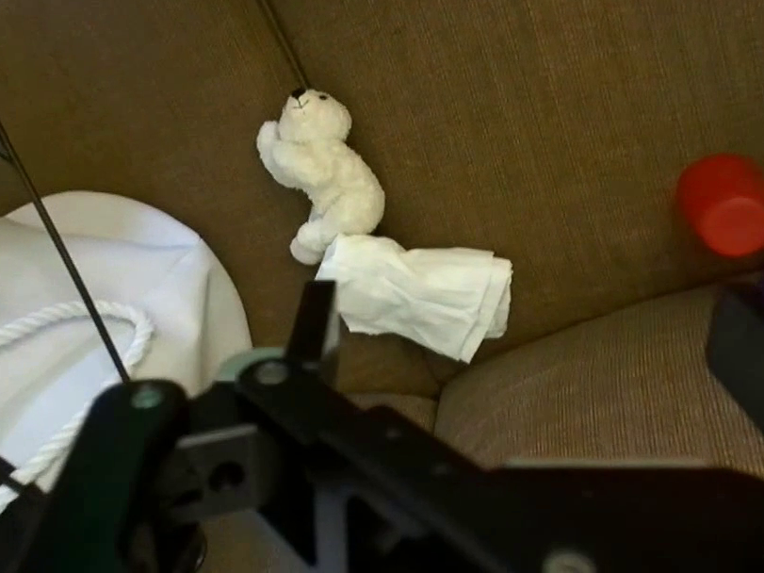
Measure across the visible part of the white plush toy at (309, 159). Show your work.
Actual span ≈ 14.4 cm
Edges: (285, 103), (342, 233)
Span in the image = √((342 - 285)² + (233 - 103)²) = 142 px
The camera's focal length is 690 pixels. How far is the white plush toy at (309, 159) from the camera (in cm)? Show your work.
Distance = focal length × actual span / span in the image = 690 × 14.4 / 142 = 70.0 cm
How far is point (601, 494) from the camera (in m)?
0.091
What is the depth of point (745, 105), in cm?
60.8
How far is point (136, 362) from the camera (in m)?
0.632
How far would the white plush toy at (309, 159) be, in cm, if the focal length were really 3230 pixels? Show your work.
Distance = focal length × actual span / span in the image = 3230 × 14.4 / 142 = 327.5 cm
